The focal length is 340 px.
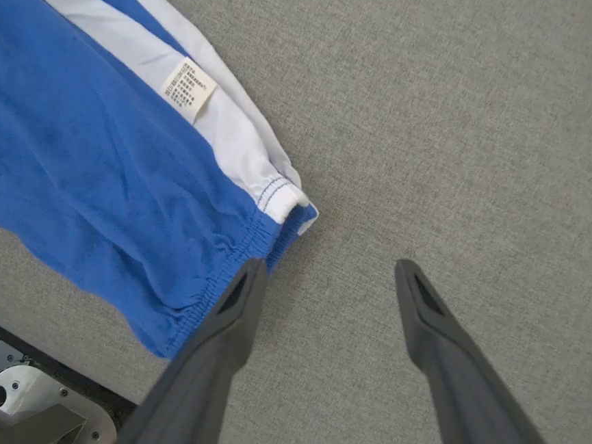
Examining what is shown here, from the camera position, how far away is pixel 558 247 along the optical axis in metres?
0.196

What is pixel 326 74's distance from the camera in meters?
0.209

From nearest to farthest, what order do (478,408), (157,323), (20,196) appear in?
(478,408) → (157,323) → (20,196)

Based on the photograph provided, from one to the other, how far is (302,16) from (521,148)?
0.531ft

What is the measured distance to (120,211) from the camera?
0.192 m

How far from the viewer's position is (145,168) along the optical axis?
183 mm

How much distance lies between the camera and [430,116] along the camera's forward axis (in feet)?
0.671

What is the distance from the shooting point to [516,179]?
20.0 cm

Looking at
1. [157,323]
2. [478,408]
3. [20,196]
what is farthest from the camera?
[20,196]

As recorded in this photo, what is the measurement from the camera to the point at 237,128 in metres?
0.183

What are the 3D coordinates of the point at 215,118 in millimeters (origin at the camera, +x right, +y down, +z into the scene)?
(-43, -56, 188)

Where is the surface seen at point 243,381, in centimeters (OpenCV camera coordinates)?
(-3.2, 9.8, 21.1)

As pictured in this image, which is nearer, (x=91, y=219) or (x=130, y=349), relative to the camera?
(x=91, y=219)

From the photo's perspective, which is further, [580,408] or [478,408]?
[580,408]

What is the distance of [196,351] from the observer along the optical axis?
0.075 metres

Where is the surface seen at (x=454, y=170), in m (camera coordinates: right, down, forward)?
(0.098, -0.032, 0.202)

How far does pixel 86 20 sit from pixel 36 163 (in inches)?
3.42

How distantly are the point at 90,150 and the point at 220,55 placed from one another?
0.304 ft

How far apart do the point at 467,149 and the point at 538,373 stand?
149mm

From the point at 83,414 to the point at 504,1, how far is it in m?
0.592

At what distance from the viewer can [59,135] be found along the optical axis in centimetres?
19.9

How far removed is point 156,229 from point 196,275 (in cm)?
3.3

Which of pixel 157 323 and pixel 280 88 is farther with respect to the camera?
pixel 280 88
